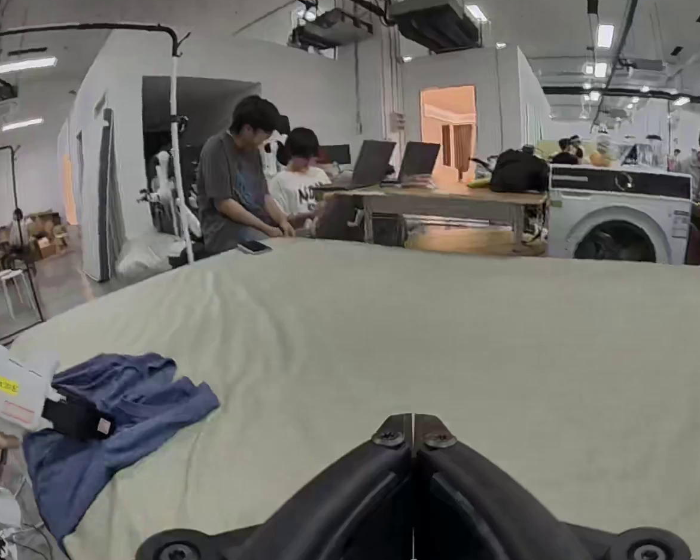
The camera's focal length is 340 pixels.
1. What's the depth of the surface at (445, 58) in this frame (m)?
4.95 m
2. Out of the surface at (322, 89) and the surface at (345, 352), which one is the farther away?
the surface at (322, 89)
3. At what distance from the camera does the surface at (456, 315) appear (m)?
0.60 m
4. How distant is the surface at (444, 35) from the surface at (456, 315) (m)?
5.65 m
